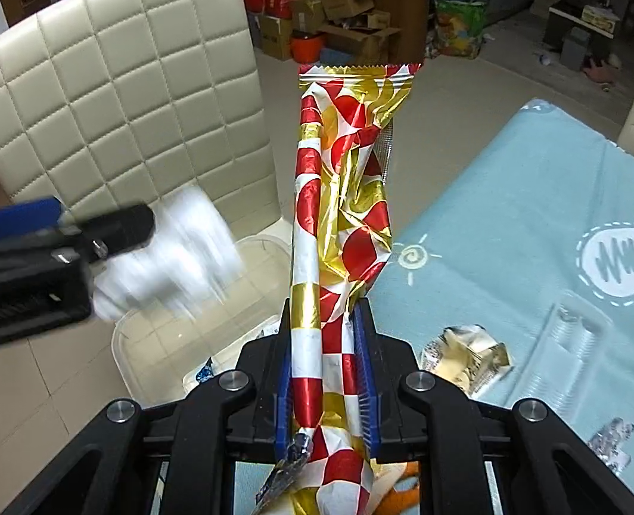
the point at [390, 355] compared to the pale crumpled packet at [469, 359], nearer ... The point at [390, 355].
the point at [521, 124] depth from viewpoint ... 38 cm.
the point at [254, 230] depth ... 69 cm.
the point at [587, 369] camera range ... 21 cm.
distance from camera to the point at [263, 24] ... 203 cm.
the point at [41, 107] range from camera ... 32 cm.
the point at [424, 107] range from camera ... 173 cm.
